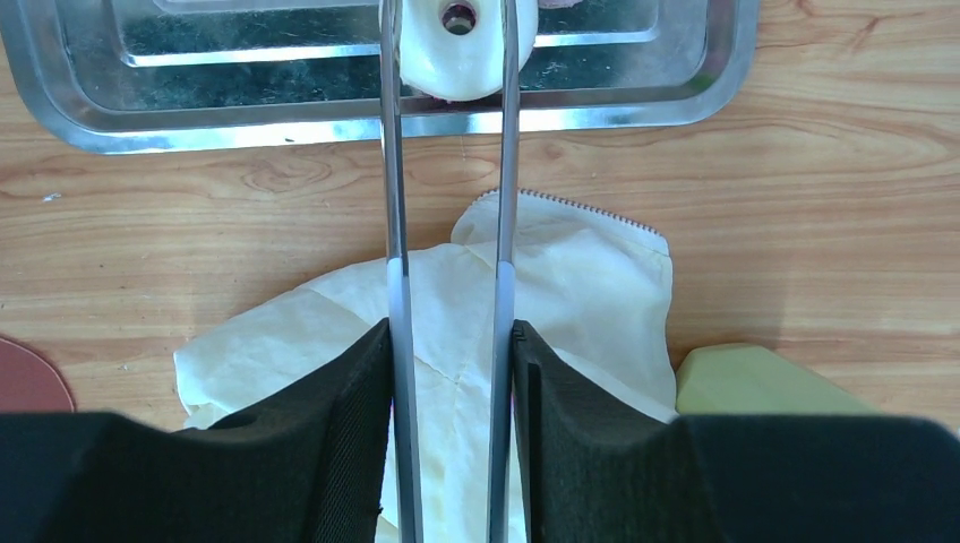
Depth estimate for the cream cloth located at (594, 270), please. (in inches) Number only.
9.5

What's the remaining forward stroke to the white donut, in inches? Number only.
4.7

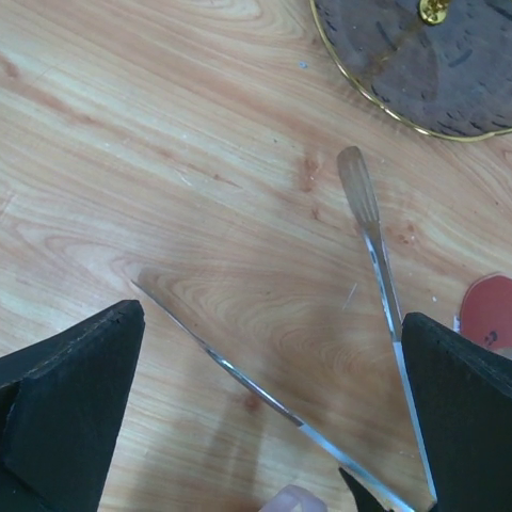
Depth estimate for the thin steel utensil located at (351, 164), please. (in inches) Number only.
13.7

